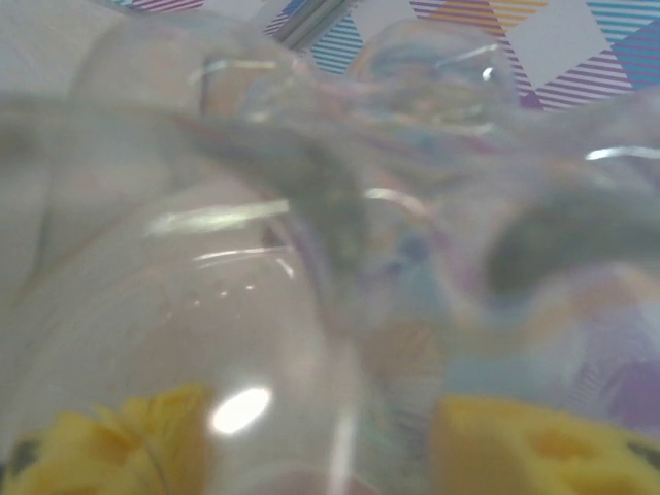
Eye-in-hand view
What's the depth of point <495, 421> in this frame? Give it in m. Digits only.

0.070

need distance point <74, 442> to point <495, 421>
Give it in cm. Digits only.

7.0

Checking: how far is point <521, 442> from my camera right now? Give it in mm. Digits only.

69

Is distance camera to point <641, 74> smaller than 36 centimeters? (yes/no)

No

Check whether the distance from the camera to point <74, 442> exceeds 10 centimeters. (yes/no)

No

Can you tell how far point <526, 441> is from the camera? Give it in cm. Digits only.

6.9

